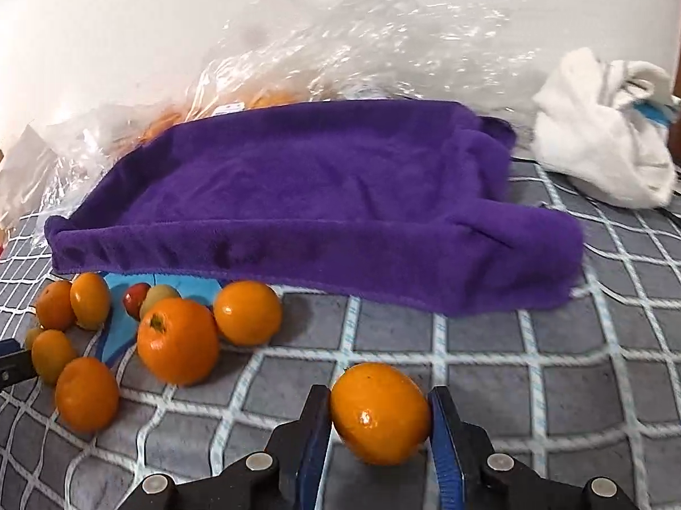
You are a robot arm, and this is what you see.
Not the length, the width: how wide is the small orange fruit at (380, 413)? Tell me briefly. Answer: It measures about 3.3 cm.
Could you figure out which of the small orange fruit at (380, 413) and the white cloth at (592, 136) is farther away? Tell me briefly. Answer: That would be the white cloth.
